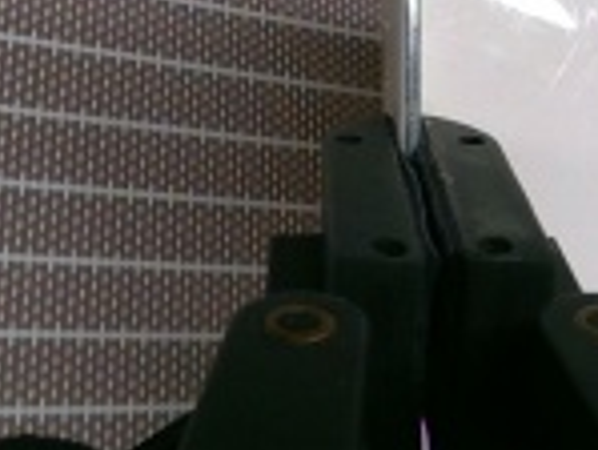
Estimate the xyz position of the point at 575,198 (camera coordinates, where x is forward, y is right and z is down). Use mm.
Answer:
(140, 45, -4)

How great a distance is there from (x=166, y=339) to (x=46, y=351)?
2.1 cm

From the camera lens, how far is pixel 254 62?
17.2 centimetres

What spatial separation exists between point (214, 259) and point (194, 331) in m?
0.014

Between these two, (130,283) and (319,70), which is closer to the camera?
(130,283)

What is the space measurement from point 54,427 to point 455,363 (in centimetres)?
9.0

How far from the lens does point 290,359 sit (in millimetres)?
68

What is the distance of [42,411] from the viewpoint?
148 mm

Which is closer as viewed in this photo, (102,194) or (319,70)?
(102,194)

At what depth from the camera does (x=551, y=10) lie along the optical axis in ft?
0.458

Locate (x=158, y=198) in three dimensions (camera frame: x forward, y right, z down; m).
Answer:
(0.161, -0.026, -0.005)

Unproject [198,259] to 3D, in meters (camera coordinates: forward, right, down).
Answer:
(0.163, -0.018, 0.006)

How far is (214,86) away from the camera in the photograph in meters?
0.168

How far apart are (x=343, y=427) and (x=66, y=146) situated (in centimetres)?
10.7

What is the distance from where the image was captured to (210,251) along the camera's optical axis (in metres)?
0.164

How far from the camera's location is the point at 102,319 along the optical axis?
0.154m

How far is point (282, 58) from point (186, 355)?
61 mm

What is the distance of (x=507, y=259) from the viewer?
0.256 ft

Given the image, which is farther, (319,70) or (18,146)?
(319,70)

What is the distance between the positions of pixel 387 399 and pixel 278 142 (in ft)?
0.327

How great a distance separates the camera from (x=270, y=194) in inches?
6.73
